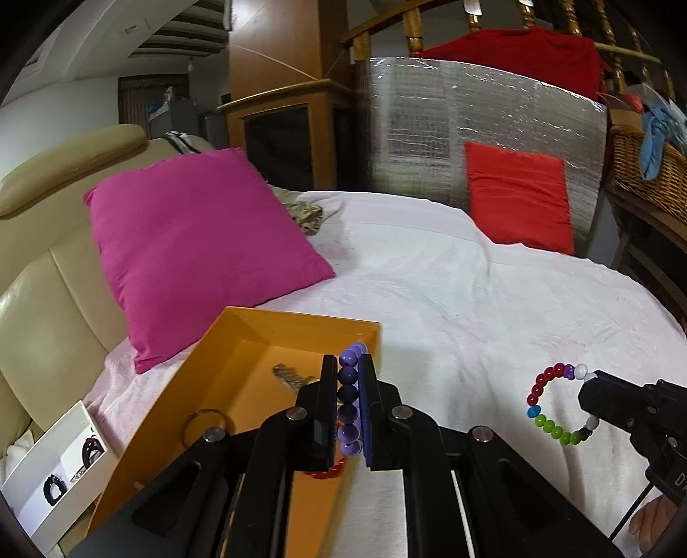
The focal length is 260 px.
How distant is the pink cushion at (193, 241) from the white bedspread at (451, 301)? Answer: 41.0 centimetres
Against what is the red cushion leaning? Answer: A silver, reflective panel.
how far between the point at (186, 110) and the point at (210, 105) Answer: 126.2 centimetres
For this image, is the white bedspread at (451, 301) less than 19 centimetres away from the camera? Answer: No
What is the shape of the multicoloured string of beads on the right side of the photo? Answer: The string of beads forms a ring.
Is the distance from the camera to the point at (186, 110) smaller than the distance from the camera to the point at (210, 105)? Answer: Yes
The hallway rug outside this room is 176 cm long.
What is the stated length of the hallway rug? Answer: 176 cm.
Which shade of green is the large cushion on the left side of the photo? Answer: It is not green; it is pink.
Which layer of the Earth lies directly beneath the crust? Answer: The mantle.
